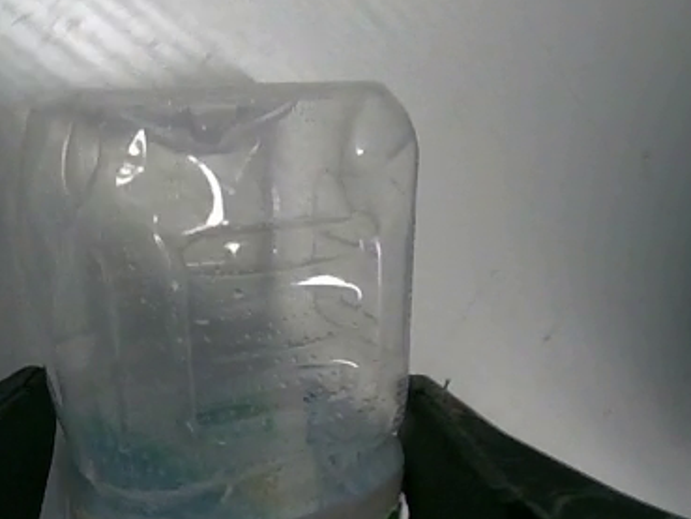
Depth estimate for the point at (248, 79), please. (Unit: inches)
6.4

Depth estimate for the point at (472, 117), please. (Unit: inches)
7.7

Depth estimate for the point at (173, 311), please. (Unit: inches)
5.1

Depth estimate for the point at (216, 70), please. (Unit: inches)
6.3

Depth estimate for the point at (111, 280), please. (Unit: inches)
5.2

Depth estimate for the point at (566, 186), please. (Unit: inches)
8.5

